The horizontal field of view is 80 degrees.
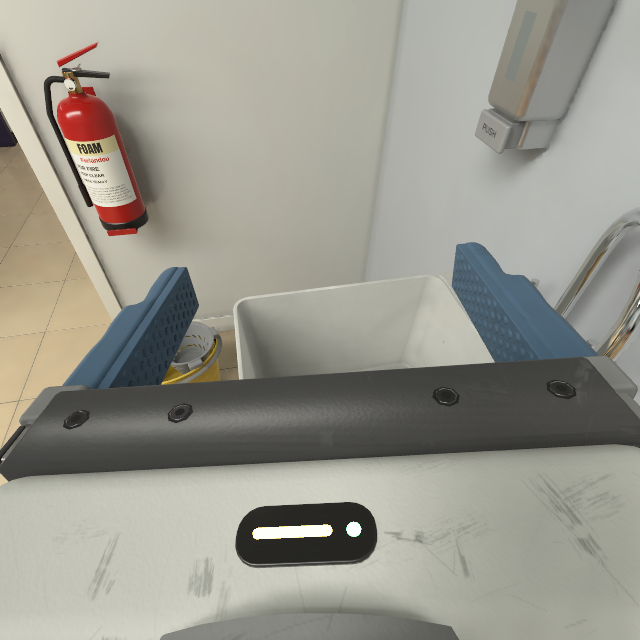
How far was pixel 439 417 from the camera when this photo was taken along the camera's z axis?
0.067 metres

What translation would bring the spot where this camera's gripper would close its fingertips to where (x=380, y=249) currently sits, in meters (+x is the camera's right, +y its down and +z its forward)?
(0.256, -0.280, 1.451)

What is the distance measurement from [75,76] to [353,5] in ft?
2.623

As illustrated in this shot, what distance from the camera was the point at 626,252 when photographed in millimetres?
571

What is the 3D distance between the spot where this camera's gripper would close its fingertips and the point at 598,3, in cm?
67.6

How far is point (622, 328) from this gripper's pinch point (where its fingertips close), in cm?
41.0

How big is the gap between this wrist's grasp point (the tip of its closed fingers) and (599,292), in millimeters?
650

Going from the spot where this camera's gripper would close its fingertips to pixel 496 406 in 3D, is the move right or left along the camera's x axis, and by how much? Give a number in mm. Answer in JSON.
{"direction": "right", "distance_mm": 31}

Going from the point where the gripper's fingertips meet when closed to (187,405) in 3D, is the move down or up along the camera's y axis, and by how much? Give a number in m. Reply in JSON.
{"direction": "down", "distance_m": 0.036}

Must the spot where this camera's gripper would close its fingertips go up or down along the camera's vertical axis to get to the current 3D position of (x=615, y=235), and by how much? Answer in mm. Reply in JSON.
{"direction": "up", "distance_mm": 95}

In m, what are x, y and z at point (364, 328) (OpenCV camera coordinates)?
(0.114, 0.022, 0.977)

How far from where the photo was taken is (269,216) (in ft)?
5.044

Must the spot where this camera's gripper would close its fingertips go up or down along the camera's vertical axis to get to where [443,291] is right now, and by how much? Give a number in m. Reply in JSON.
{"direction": "up", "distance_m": 0.048}

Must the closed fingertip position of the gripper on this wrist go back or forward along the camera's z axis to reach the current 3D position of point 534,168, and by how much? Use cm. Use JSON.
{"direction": "forward", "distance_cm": 56.1}

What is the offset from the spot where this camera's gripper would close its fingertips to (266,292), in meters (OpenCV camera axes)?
(-0.256, -0.112, 1.656)

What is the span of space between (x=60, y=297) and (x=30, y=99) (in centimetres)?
122.8

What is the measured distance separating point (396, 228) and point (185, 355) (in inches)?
39.45

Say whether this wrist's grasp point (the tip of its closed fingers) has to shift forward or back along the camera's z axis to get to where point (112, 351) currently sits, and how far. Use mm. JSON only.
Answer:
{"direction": "back", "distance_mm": 50}

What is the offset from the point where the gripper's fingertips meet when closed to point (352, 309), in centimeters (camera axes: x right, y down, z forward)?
(7.8, -0.7, 76.0)

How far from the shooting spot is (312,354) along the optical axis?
100.1cm
